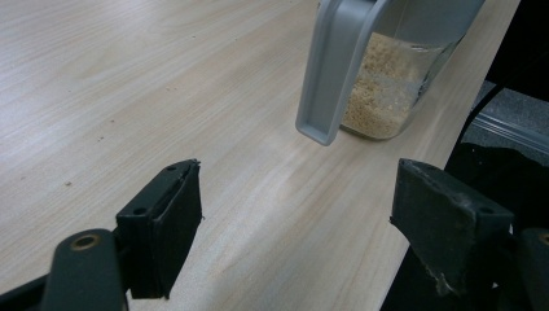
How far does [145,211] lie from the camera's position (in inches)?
2.55

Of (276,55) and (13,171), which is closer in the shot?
(13,171)

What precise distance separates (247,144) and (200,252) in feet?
0.229

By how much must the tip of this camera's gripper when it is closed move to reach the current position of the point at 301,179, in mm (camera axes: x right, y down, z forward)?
(5, 6, 47)

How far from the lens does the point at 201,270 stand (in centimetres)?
12.8

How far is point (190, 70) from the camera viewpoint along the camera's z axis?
21.8cm

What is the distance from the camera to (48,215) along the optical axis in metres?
0.141

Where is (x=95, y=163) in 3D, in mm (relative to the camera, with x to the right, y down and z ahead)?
(-103, 5, 161)

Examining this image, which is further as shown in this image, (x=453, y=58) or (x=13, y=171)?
(x=453, y=58)

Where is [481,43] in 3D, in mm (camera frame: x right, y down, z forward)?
(194, -106, 263)

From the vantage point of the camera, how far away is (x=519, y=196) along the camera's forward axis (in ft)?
0.787

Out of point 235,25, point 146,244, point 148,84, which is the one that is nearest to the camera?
point 146,244

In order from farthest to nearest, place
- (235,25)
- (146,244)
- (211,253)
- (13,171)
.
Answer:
1. (235,25)
2. (13,171)
3. (211,253)
4. (146,244)

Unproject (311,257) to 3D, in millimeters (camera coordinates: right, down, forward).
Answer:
(17, 48, 134)

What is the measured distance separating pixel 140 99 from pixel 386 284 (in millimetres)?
188

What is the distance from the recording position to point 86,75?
0.684ft

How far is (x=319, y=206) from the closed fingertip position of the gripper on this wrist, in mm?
45

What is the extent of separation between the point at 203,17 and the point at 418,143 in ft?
0.729

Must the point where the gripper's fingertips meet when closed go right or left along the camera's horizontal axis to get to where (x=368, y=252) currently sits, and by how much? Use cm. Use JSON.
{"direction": "right", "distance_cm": 3.6}

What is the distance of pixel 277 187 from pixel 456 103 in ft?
0.504

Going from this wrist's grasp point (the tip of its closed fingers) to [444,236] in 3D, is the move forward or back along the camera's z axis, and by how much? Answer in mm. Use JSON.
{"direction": "back", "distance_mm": 39}

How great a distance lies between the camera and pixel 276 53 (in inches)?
9.33

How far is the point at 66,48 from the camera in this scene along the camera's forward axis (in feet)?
0.749

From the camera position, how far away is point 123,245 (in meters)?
0.065

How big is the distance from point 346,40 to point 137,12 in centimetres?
24.5

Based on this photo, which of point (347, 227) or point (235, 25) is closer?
point (347, 227)
